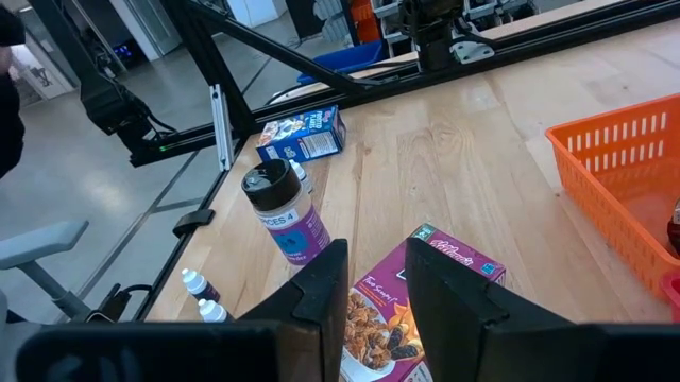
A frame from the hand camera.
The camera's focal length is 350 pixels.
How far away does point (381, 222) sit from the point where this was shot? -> ~35.5cm.
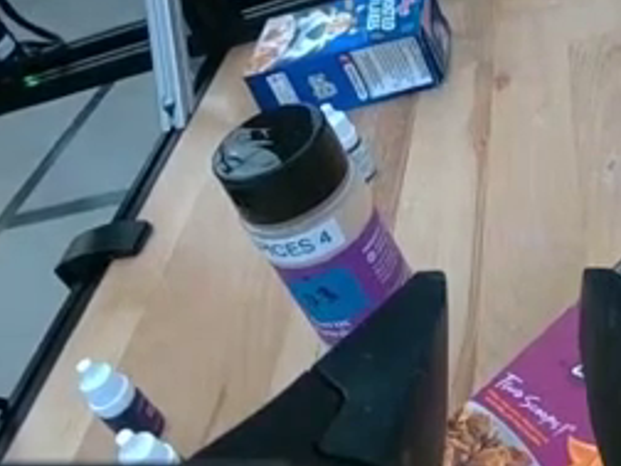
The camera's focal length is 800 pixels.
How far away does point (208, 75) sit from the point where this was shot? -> ~64.2cm.
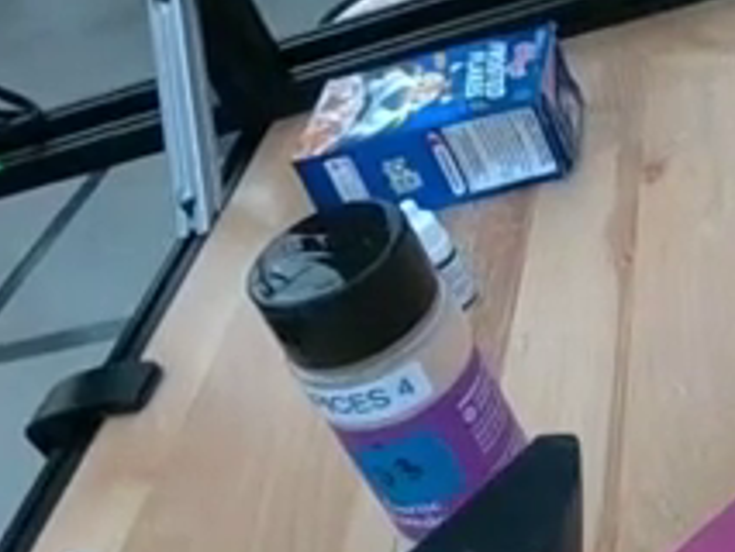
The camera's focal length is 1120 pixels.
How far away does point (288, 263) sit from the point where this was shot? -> ~29.0cm.
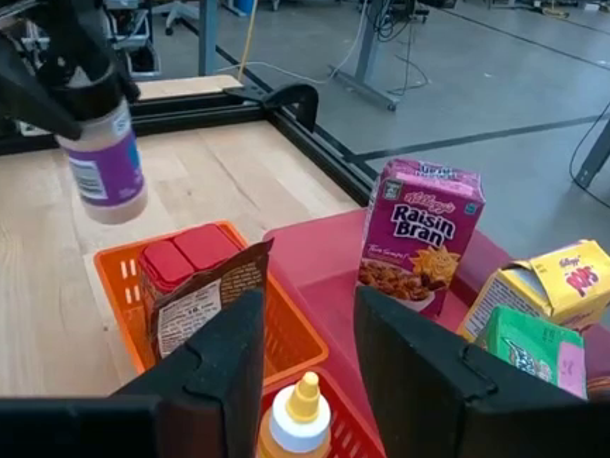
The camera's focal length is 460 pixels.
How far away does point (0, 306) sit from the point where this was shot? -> ~33.7cm.
